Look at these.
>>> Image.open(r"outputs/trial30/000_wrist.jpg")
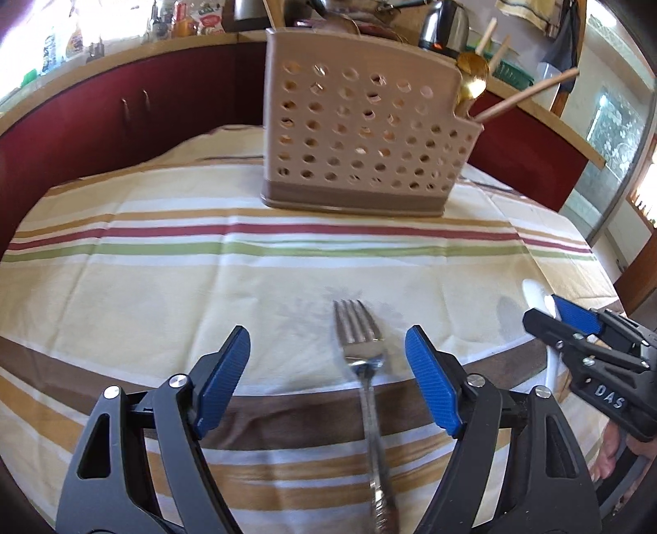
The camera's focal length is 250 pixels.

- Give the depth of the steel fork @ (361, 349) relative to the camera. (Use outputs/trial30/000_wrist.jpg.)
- roughly 0.131 m
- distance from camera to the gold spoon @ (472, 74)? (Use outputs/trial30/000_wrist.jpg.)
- roughly 0.150 m
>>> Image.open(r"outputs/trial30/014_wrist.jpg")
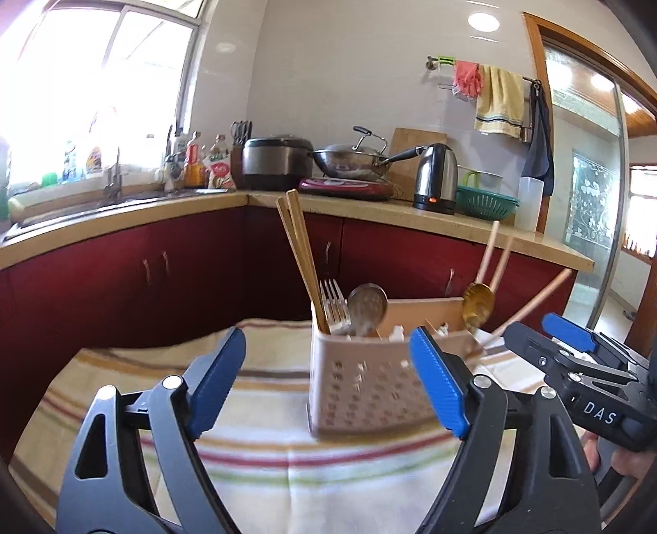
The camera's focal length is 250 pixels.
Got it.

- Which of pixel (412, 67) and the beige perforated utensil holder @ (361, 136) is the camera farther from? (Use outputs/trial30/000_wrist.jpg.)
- the beige perforated utensil holder @ (361, 136)
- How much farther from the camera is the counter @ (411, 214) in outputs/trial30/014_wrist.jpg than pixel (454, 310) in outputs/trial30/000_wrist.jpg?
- 0.447 m
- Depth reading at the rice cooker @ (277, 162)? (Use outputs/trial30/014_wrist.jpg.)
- roughly 0.894 m
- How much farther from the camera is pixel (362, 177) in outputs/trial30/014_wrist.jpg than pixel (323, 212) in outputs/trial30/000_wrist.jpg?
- 0.651 m
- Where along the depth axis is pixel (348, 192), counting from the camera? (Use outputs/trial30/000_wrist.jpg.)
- roughly 0.204 m
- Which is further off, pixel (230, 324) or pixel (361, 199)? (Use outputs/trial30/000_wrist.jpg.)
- pixel (361, 199)
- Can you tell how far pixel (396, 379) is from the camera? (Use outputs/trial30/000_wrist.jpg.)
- roughly 0.127 m
